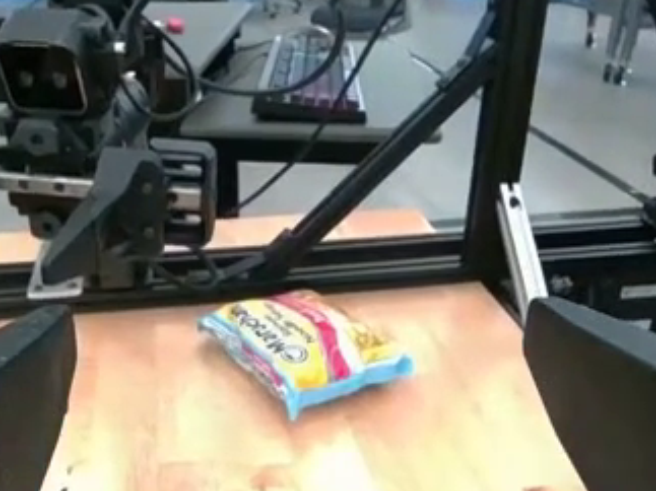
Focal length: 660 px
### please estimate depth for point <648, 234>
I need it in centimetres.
Approximately 75.6 centimetres.

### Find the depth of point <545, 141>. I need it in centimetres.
Roughly 340.6 centimetres from the viewpoint.

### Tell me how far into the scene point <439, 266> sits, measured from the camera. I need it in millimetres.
680 millimetres or so.

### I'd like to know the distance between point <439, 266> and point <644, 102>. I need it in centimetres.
I get 395.1 centimetres.

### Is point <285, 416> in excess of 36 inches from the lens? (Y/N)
N.

